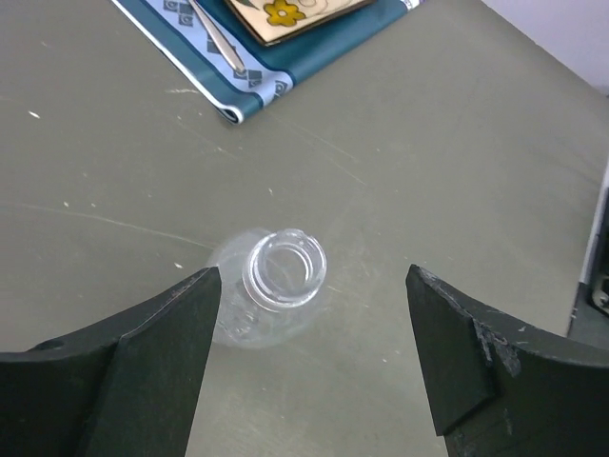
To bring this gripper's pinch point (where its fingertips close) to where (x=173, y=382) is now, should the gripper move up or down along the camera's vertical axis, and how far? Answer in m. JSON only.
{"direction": "down", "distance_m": 0.023}

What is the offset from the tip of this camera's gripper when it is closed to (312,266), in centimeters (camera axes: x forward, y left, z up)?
(21.2, -0.2, -1.7)

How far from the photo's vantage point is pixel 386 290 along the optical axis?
0.379 m

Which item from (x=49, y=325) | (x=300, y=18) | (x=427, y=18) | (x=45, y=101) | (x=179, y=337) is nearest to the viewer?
(x=179, y=337)

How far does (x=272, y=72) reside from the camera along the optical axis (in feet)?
1.324

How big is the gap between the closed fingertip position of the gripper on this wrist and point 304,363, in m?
0.210

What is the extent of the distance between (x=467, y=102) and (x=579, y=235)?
229 millimetres

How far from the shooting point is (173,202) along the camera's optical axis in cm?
34.2

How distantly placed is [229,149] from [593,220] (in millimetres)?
488

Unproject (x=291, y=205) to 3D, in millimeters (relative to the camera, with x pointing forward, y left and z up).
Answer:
(376, 18, 24)

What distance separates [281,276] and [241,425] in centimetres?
12.9

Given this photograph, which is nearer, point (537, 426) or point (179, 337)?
point (537, 426)

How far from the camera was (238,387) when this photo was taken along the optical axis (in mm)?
312

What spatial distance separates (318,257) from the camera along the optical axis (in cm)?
36.6

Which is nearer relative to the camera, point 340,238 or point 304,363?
point 304,363

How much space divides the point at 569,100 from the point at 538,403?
65.9 centimetres

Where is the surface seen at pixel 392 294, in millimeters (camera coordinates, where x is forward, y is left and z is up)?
(379, -85, -67)

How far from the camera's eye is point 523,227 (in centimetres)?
46.0

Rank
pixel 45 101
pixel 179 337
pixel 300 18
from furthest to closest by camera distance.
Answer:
pixel 300 18 → pixel 45 101 → pixel 179 337

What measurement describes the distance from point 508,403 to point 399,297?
315 mm

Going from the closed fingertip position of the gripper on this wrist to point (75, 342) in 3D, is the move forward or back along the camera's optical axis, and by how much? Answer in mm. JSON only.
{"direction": "back", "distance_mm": 72}

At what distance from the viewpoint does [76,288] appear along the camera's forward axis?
298 mm

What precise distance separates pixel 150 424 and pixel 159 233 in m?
0.263

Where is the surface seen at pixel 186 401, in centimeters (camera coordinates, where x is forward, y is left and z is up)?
(11.2, 3.8, -5.2)

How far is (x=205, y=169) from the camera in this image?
1.182ft

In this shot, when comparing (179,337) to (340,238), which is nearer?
(179,337)

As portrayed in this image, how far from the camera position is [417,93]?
0.474 metres
